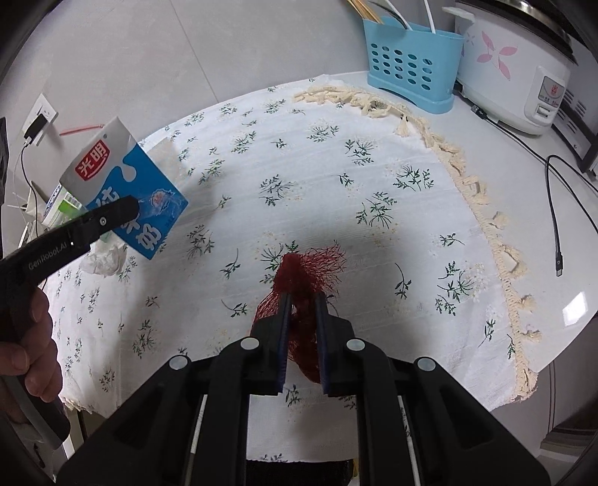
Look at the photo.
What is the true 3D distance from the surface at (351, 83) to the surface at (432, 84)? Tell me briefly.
Around 16.0 centimetres.

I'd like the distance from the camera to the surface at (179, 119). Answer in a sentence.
It's about 39.2 centimetres away.

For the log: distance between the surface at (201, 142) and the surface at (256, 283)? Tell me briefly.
Just about 27.5 centimetres.

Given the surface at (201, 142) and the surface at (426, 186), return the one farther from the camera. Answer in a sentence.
The surface at (201, 142) is the more distant one.

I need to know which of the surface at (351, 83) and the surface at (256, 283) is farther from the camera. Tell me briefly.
The surface at (351, 83), I'd say.

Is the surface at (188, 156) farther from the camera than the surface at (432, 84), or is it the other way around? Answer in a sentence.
It would be the surface at (188, 156).

